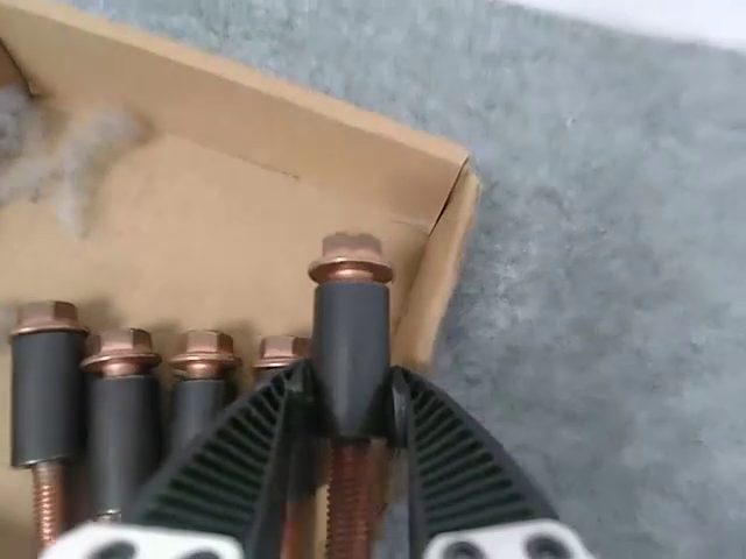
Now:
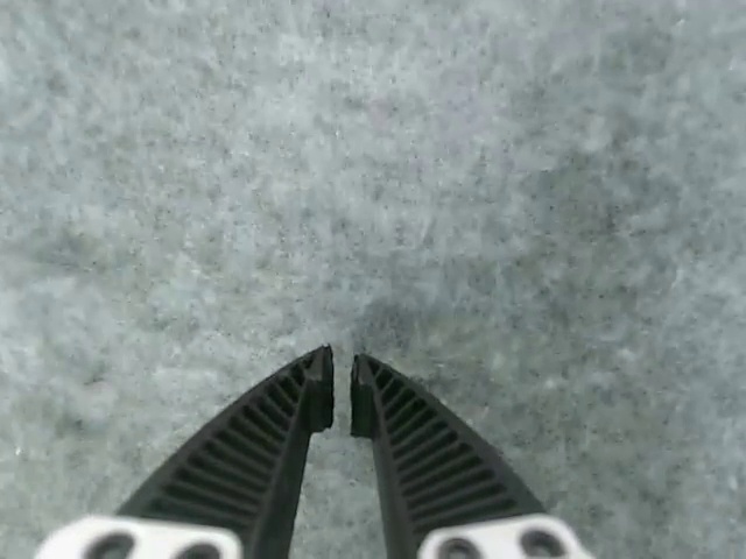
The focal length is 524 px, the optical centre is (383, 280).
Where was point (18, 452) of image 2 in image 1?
out of view
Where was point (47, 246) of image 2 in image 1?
out of view
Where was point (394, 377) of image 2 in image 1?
on the gripper
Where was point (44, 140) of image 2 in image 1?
out of view
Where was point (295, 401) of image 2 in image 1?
on the gripper
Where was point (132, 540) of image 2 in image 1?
on the gripper
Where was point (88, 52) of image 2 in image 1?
out of view
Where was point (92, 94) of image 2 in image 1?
out of view
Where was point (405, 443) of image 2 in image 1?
on the gripper
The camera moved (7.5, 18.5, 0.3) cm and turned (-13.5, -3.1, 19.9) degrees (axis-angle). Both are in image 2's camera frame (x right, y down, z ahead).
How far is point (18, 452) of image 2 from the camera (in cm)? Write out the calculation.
Same point in image 1: out of view, so can't triangulate
Depth ~ 13.9 cm
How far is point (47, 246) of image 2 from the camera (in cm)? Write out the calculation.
Same point in image 1: out of view, so can't triangulate
Depth ~ 14.6 cm
